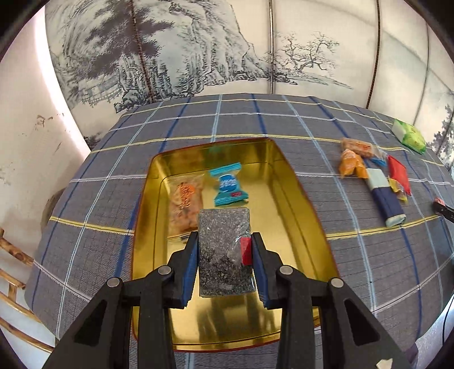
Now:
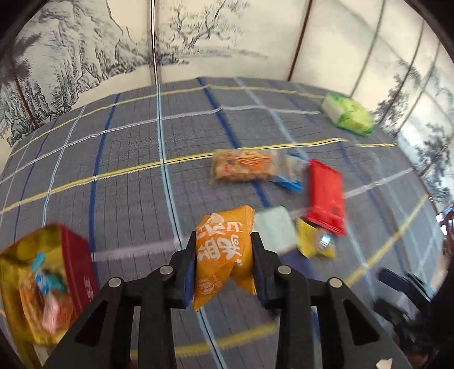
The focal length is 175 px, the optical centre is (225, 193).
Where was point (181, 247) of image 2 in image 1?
[334, 177]
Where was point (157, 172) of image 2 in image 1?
[310, 142]
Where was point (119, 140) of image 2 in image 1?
[274, 121]
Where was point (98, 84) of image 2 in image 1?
[224, 82]
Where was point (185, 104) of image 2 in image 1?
[310, 111]
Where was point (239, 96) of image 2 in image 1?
[341, 113]
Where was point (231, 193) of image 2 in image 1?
hidden
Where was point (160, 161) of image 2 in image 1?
[310, 137]
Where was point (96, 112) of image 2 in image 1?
[237, 101]
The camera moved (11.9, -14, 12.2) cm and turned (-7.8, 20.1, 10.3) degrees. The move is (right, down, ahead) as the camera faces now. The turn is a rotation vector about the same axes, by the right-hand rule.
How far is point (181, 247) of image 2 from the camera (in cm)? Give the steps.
Match in image 1: (334, 177)
Lens distortion: too large to triangulate
Depth by eye ~ 16.2 cm
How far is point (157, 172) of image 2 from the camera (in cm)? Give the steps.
Match in image 1: (310, 142)
Lens distortion: too large to triangulate
Depth by eye ~ 20.7 cm
